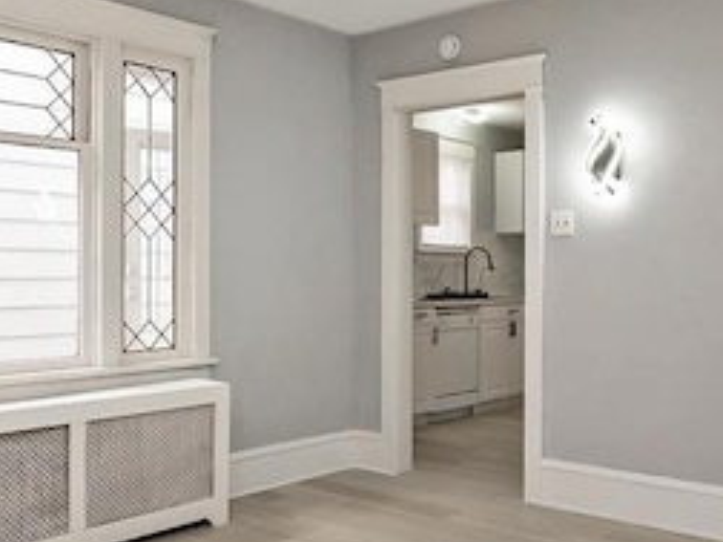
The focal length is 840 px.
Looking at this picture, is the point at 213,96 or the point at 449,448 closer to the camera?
the point at 213,96

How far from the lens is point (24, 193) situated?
3.90m

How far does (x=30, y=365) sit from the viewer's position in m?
3.88

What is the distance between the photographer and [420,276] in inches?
312

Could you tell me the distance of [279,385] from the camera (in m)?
4.97

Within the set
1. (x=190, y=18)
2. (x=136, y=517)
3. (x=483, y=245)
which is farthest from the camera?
(x=483, y=245)

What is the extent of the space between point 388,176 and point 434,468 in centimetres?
190

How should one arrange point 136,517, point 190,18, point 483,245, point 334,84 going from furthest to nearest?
point 483,245, point 334,84, point 190,18, point 136,517

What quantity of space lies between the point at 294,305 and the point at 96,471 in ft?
5.64

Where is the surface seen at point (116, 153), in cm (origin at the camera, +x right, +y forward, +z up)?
(-121, 416, 58)

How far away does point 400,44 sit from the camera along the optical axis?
523 centimetres

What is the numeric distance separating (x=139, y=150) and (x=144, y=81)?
14.4 inches

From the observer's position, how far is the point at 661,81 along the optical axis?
164 inches

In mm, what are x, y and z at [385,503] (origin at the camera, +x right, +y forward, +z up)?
(132, 4572, -1266)

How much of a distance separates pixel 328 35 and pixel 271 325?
6.15 ft

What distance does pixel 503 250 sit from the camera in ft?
28.9

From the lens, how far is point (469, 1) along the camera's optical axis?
4.78 meters

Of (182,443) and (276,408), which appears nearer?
(182,443)

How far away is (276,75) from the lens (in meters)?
4.99

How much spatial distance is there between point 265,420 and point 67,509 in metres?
1.48

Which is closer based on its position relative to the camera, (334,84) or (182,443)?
(182,443)

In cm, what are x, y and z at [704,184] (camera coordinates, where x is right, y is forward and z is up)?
(164, 404, 41)

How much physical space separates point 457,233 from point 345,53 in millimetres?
3183
